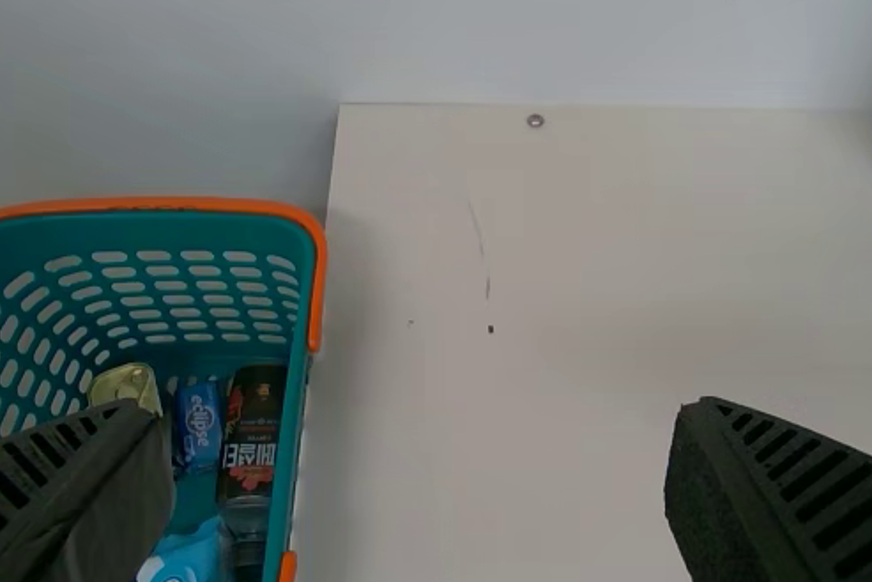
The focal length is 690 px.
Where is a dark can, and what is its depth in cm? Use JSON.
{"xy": [244, 487], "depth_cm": 51.7}
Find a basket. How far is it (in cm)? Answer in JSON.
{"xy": [36, 296], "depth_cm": 52.5}
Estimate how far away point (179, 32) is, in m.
0.53
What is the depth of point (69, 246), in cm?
51.1
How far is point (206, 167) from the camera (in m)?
0.65
